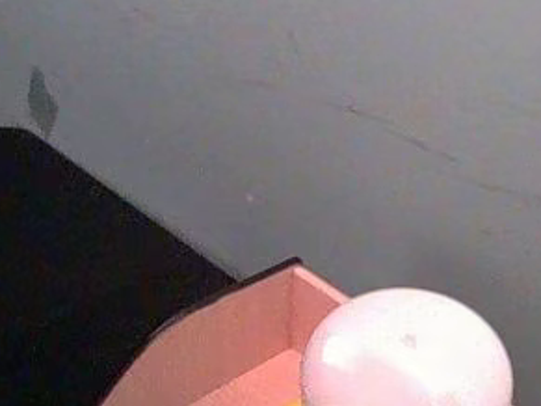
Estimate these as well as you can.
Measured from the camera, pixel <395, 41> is 0.40 metres away.
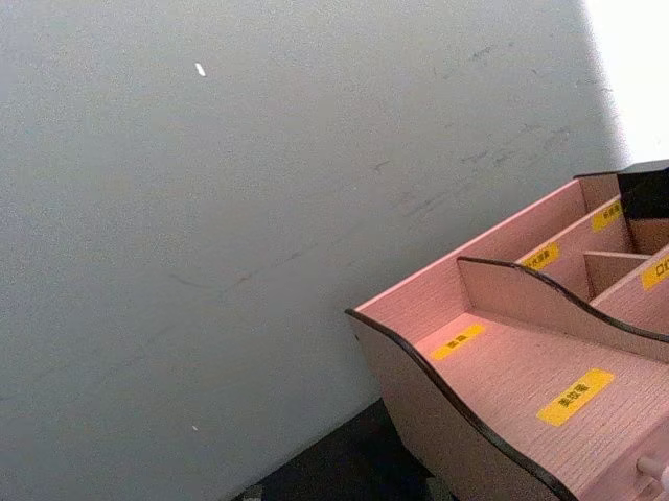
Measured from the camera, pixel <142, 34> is 0.31 metres away.
